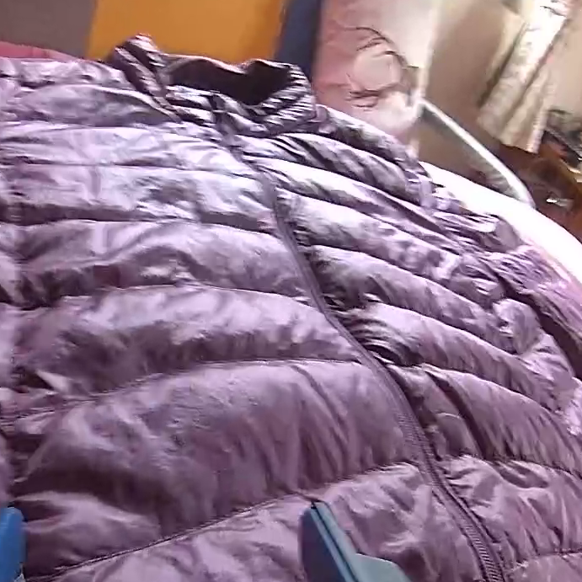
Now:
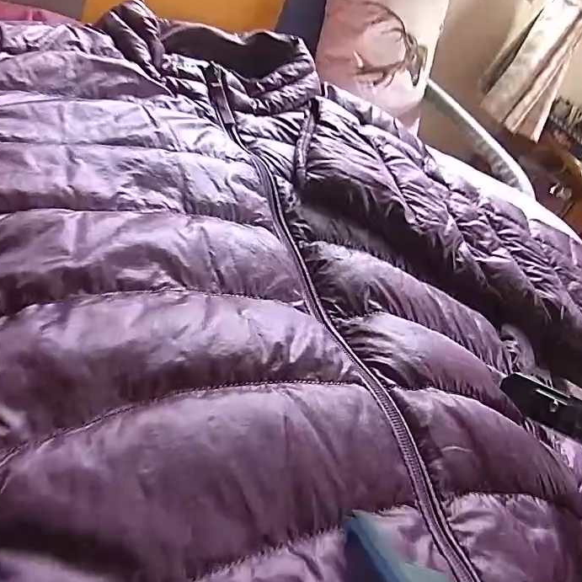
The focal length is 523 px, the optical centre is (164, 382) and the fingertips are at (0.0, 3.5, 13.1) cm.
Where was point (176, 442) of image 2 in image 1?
[201, 402]
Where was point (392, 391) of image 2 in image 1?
[388, 368]
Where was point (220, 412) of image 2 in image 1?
[237, 379]
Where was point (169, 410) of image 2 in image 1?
[193, 377]
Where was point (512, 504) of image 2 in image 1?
[504, 467]
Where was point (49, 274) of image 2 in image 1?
[81, 272]
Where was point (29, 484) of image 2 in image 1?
[73, 434]
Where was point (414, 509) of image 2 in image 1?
[413, 466]
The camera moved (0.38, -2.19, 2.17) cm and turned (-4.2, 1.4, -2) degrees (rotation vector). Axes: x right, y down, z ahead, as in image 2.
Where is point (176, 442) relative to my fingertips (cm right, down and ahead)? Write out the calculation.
In image 1: (201, 402)
Lens distortion: small
Without the rotation = (201, 402) rotated by (4.2, -1.4, 2) degrees = (188, 365)
Shift in y = 365 − 442 = -77 px
Pixels from centre = 365 − 382 = -17 px
Depth = (focal length × move down − pixels from centre × move ahead) ÷ shift = (523 × (-2.19) − (-17) × 2.17) ÷ (-77) = (-1145.37 − (-36.89)) ÷ (-77) = -1108.48 ÷ (-77) = 14.4 cm
Right of the camera = (x − centre x) × depth ÷ focal length = (176 − 164) × 14.4 ÷ 523 = 0.3 cm
Down from the camera = (y − centre y) × depth ÷ focal length = (442 − 382) × 14.4 ÷ 523 = 1.7 cm
From the fingertips = (right, down, depth) − fingertips = (0.3, 1.7, 14.4) − (0.0, 3.5, 13.1) = (0.3, -1.8, 1.3) cm
Would the fingertips close on that exact spot? no
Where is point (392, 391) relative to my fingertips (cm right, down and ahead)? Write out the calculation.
In image 1: (388, 368)
Lens distortion: noticeable, but triangulation still works here
Without the rotation = (388, 368) rotated by (4.2, -1.4, 2) degrees = (375, 337)
Shift in y = 337 − 391 = -54 px
Pixels from centre = 337 − 382 = -45 px
Depth = (focal length × move down − pixels from centre × move ahead) ÷ shift = (523 × (-2.19) − (-45) × 2.17) ÷ (-54) = (-1145.37 − (-97.65)) ÷ (-54) = -1047.72 ÷ (-54) = 19.4 cm
Right of the camera ≈ 9.1 cm
Down from the camera ≈ 0.3 cm
From the fingertips = (right, down, depth) − fingertips = (9.1, 0.3, 19.4) − (0.0, 3.5, 13.1) = (9.1, -3.2, 6.3) cm
Would the fingertips close on that exact spot? no
